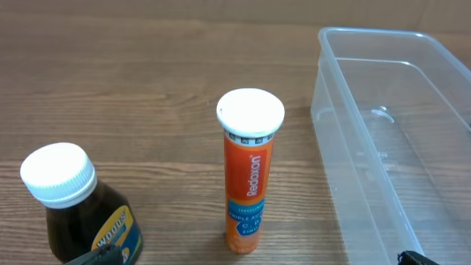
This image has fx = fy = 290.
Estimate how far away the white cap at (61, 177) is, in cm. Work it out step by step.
True size ≈ 3.4 cm
Endpoints: (41, 147), (78, 202)
Size in the image = √((78 - 41)² + (202 - 147)²) = 66 px
Depth = focal length · true size / size in the image = 290 · 3.4 / 66 = 14.9 cm
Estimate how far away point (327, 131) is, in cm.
29.4
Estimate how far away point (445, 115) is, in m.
0.288
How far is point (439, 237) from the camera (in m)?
0.256
